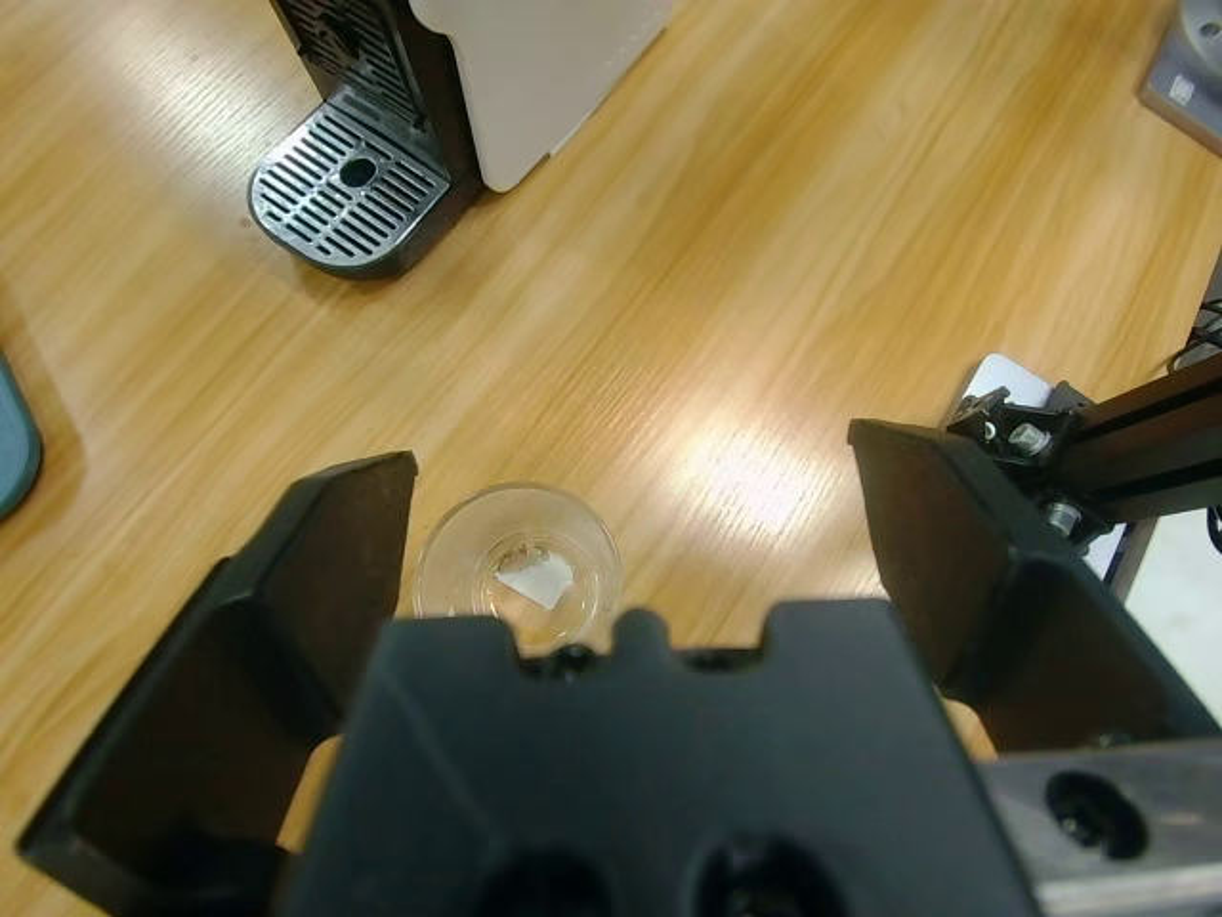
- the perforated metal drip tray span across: 84 millimetres
